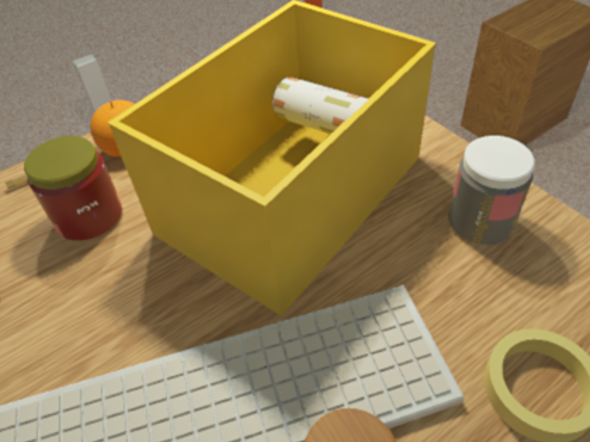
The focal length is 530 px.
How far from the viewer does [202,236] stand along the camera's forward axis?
556mm

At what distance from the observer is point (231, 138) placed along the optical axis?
680mm

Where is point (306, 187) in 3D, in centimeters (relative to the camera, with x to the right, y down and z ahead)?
(1.1, -3.1, 48.1)

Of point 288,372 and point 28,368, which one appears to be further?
point 28,368

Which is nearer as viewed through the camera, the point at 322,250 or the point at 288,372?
the point at 288,372

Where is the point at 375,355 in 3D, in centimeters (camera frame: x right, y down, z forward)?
(7.7, 12.8, 50.6)

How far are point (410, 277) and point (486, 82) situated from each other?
5.209ft

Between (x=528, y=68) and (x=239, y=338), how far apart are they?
5.326ft

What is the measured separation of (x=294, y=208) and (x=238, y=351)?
0.153 m

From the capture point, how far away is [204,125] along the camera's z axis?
628mm

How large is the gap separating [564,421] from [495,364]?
6.9 centimetres

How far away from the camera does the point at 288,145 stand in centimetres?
73.9

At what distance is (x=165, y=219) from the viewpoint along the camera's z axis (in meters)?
0.592

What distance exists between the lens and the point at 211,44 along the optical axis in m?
2.729

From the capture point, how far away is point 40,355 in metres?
0.549

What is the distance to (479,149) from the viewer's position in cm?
55.9
